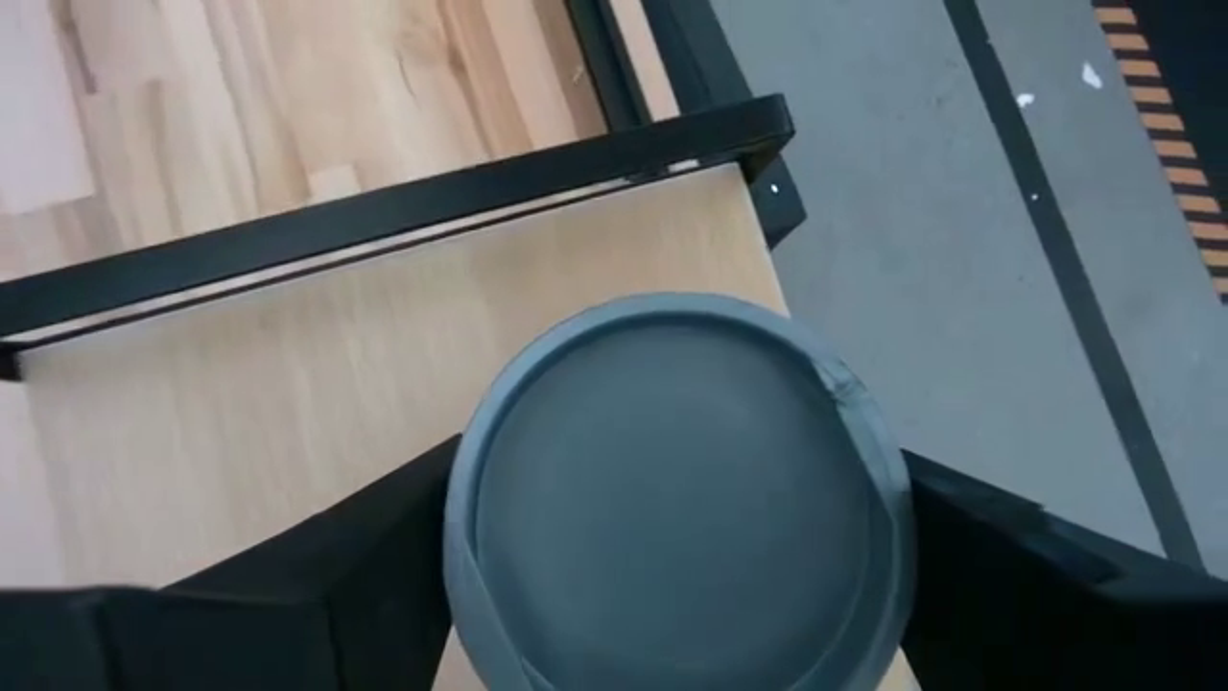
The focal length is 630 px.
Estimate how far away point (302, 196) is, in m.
0.316
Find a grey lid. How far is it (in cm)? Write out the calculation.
Pixel: (680, 524)
Edges: (449, 492), (906, 492)
Size in the image = 906 - 449 = 457 px
Real size ≈ 6.2 cm
Depth = focal length · real size / size in the image = 630 · 6.2 / 457 = 8.5 cm
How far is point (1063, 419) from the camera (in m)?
1.274
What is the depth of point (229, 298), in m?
0.163
